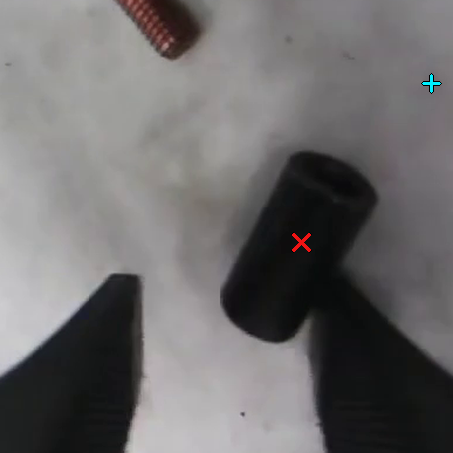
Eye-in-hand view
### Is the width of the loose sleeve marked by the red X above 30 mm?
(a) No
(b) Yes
(a)

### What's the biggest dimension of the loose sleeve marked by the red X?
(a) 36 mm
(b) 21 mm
(a)

